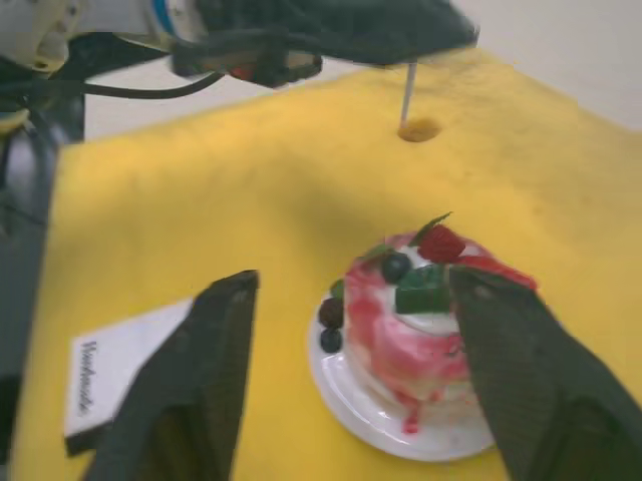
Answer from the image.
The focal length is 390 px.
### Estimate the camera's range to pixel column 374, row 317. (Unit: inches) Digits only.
6.8

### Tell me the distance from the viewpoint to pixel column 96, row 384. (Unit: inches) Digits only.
9.0

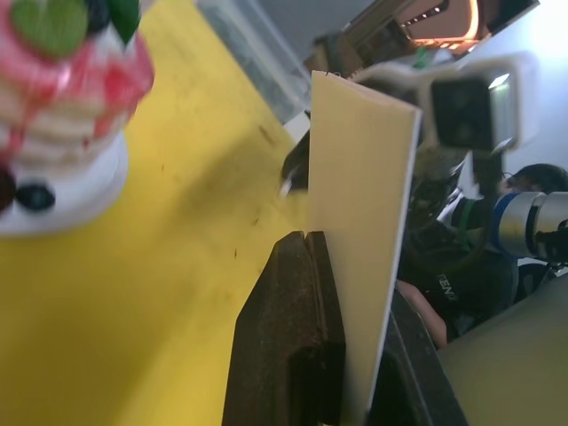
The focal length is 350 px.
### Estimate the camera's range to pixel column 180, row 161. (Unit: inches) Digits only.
9.5

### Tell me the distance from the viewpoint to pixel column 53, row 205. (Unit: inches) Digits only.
5.6

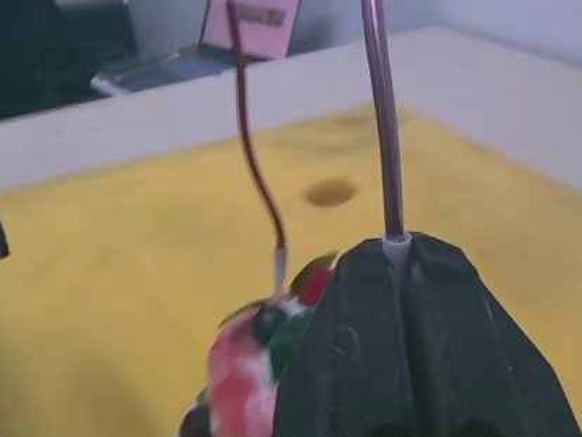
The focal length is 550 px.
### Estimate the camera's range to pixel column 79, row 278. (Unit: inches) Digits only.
14.7

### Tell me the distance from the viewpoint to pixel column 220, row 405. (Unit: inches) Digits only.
7.1

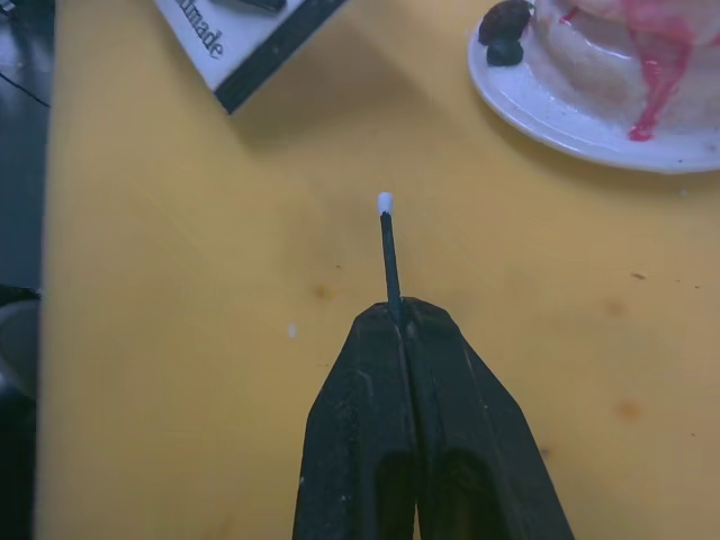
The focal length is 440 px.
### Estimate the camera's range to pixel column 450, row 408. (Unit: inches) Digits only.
2.5

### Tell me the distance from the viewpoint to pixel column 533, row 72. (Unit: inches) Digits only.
6.3

